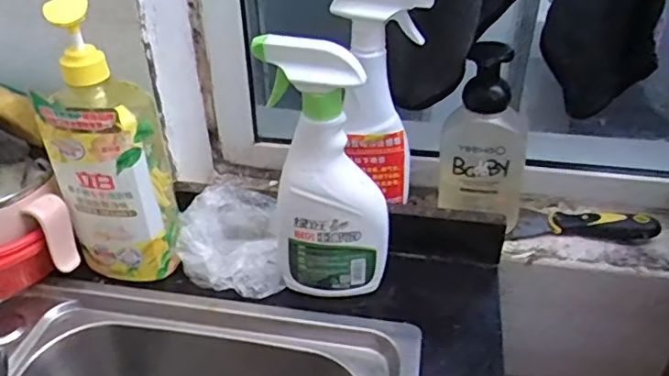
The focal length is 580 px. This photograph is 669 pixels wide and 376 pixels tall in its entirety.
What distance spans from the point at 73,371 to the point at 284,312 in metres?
0.196

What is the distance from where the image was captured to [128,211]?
528mm

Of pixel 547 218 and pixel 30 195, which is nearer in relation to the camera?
pixel 30 195

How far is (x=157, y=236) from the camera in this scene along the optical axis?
551mm

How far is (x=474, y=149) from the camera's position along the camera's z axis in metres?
0.588

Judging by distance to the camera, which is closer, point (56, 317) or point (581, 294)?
point (56, 317)

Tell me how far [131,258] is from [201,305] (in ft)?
0.271

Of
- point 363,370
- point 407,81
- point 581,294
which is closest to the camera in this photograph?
point 363,370

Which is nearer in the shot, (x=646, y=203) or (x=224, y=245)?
(x=224, y=245)

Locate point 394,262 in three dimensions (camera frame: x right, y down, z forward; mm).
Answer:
(61, 76, 592)

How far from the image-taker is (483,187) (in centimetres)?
60.5

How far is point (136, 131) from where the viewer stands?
19.25 inches

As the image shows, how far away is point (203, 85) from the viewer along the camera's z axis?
68.5 centimetres

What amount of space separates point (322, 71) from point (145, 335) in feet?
0.993

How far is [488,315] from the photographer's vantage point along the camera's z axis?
54.2 centimetres

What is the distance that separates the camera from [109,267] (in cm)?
57.2

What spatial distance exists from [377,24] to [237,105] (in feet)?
0.825

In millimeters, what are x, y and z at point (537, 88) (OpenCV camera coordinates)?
(392, -192, 1123)

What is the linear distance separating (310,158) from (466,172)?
0.200 metres

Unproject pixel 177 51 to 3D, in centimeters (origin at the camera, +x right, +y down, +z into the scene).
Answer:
(-16.6, -14.4, 61.6)

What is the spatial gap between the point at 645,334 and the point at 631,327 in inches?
0.74

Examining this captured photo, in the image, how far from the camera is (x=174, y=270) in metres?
0.582

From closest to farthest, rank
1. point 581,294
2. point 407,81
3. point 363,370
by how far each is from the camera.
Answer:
point 363,370 < point 407,81 < point 581,294
